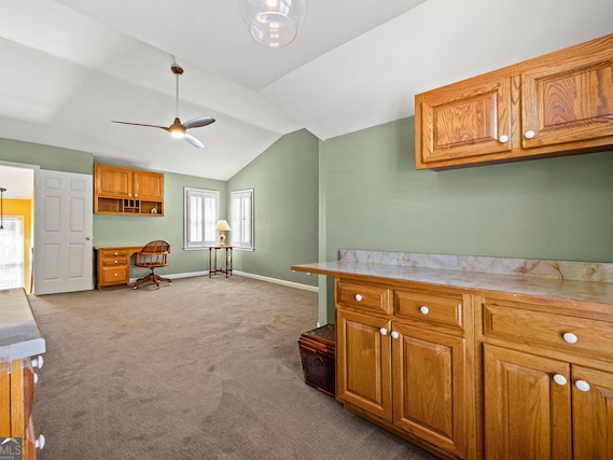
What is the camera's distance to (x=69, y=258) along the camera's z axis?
511 cm

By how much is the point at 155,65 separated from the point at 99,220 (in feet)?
11.9

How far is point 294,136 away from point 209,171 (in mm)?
2445

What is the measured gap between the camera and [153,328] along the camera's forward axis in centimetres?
339

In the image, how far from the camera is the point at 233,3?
162cm

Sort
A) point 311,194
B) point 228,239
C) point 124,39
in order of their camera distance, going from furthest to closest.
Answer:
point 228,239 > point 311,194 > point 124,39

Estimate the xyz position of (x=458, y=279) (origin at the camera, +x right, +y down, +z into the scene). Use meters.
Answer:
(0.82, 0.27, 1.60)

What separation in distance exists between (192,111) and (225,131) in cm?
91

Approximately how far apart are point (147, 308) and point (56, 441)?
110 inches

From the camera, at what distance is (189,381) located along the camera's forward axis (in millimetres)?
2232

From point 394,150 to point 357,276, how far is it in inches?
47.4

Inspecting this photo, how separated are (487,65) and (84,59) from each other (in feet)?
14.3

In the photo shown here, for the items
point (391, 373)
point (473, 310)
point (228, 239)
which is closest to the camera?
point (473, 310)

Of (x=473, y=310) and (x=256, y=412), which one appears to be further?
(x=256, y=412)

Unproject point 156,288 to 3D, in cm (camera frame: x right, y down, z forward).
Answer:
(-295, 114, 562)

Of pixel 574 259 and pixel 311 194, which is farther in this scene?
pixel 311 194

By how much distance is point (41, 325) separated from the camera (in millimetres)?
3413

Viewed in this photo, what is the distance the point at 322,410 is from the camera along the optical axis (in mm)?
1920

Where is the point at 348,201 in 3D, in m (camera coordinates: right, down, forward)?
(0.39, -0.26, 2.72)

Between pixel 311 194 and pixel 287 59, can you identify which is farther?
pixel 311 194

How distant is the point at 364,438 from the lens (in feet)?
5.48

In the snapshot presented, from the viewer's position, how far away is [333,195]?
285 centimetres

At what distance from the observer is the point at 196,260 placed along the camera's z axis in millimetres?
7199
